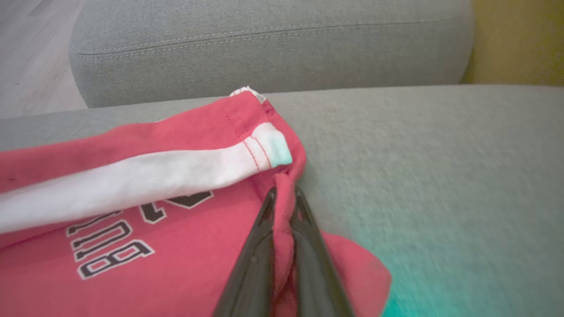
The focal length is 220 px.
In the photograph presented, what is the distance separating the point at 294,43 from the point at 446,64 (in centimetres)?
21.3

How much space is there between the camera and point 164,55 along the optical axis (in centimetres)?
25.3

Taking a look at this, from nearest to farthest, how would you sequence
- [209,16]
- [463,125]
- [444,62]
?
[463,125] < [209,16] < [444,62]

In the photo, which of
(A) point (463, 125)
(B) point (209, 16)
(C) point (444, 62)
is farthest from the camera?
(C) point (444, 62)

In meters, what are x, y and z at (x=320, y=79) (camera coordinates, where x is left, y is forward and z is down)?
(-0.048, 0.275, -0.123)

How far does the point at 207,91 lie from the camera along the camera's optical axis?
280mm

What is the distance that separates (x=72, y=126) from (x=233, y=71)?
0.564 feet

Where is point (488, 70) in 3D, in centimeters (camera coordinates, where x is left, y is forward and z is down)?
(-29.0, 29.2, -14.9)

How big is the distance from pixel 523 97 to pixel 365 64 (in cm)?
16.4

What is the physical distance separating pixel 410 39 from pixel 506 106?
0.565 ft

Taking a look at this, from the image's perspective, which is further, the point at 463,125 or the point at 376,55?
the point at 376,55

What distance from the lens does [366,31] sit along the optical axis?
253 millimetres

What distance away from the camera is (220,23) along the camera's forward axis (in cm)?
24.3

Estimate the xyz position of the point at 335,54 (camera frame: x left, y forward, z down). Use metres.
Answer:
(-0.065, 0.262, -0.148)

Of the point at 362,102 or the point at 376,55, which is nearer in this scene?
the point at 362,102

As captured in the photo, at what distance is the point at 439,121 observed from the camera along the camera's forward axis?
0.440ft

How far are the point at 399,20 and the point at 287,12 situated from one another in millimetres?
134

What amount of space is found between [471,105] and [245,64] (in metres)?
0.227

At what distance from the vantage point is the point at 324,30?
0.247 metres

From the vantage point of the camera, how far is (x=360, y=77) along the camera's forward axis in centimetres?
27.8

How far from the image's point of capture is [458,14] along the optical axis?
0.858 feet

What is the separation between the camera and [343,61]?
26.7 centimetres

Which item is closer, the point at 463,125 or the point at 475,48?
the point at 463,125
